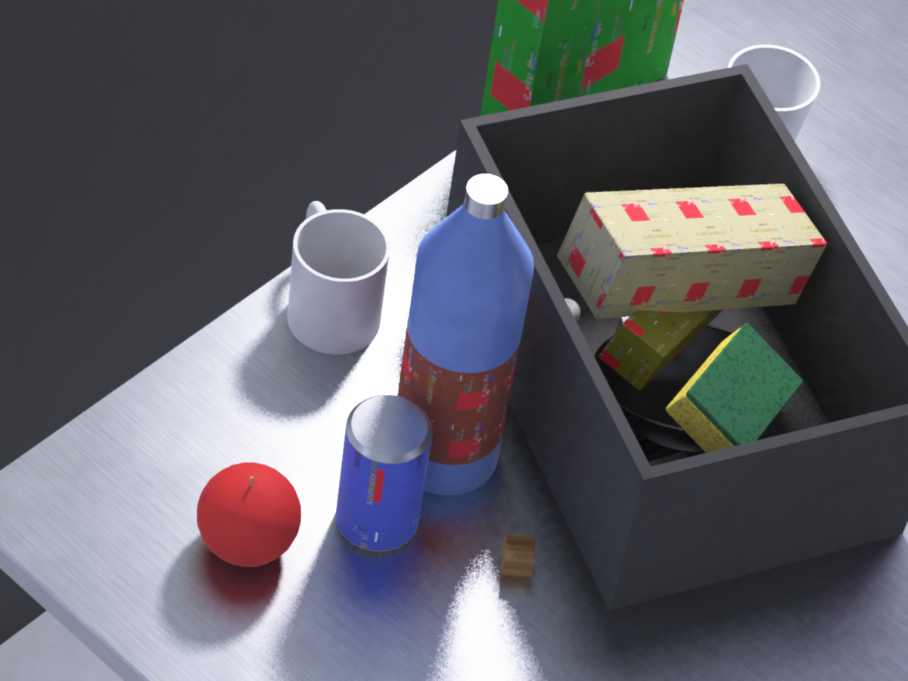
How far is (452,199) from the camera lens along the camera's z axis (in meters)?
2.195

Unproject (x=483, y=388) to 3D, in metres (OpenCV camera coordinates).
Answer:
(0.023, 0.037, 2.002)

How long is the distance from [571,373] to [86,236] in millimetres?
809

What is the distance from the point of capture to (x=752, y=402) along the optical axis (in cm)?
200.1

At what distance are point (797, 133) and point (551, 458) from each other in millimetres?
424

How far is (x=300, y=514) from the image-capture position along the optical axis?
2018 millimetres

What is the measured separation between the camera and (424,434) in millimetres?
1982

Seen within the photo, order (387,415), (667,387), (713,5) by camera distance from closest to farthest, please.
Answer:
1. (387,415)
2. (667,387)
3. (713,5)

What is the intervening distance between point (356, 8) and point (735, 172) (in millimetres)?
680

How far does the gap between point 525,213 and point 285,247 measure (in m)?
0.803

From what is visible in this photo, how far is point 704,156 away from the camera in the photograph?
7.452ft

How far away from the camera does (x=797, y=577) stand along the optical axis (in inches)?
82.04

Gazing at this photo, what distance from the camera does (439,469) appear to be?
2076 mm

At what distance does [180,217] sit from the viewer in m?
2.783

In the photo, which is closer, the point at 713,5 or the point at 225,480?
the point at 225,480

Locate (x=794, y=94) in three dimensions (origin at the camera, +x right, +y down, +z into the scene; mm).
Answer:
(305, -220, 2344)

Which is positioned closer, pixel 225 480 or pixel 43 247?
pixel 225 480
